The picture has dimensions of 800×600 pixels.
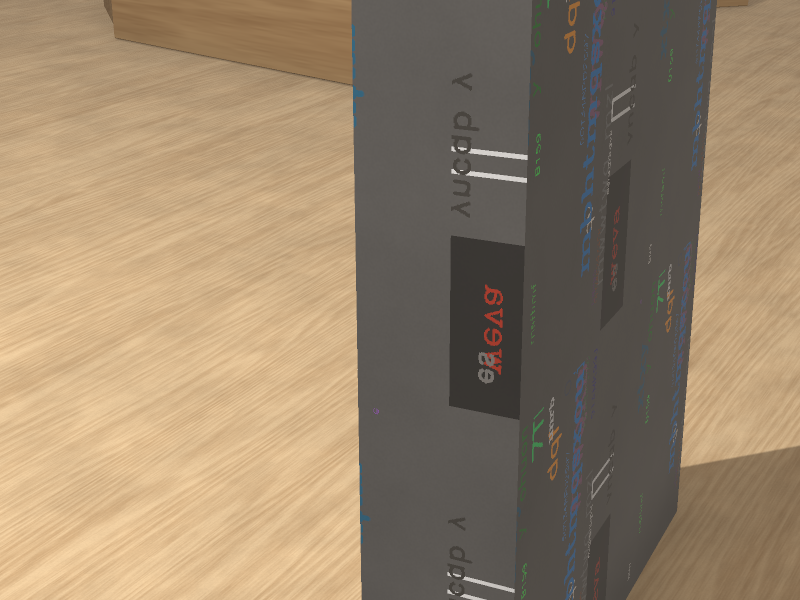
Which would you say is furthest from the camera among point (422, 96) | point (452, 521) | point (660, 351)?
point (660, 351)

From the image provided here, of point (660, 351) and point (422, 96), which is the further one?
point (660, 351)

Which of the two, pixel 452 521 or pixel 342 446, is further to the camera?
pixel 342 446

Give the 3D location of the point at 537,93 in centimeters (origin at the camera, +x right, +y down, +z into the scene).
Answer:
(3.7, -5.5, 36.4)

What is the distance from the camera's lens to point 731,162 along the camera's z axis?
1.179 metres

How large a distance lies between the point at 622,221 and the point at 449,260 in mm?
98

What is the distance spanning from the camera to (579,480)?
461 millimetres

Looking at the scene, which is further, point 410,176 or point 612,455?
point 612,455

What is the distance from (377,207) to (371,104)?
3.0cm

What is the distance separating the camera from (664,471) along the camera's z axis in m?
0.581

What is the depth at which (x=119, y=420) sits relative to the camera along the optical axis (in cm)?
71.0

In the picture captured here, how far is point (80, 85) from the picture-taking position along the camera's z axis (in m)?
1.486

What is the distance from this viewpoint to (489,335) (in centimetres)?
38.8

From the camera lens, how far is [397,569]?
0.431m

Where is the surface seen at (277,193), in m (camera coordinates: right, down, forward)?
(-0.099, -0.086, 1.097)

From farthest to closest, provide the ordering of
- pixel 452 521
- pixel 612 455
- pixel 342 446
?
pixel 342 446 → pixel 612 455 → pixel 452 521

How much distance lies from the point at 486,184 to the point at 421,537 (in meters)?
0.118

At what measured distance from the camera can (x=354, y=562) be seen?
58.1cm

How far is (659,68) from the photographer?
473 mm

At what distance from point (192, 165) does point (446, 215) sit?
82.4 centimetres

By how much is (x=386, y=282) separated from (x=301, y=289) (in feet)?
1.630

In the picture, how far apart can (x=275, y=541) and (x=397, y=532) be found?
0.182 metres

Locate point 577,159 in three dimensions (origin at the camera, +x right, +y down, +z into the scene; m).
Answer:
(0.053, -0.042, 0.405)
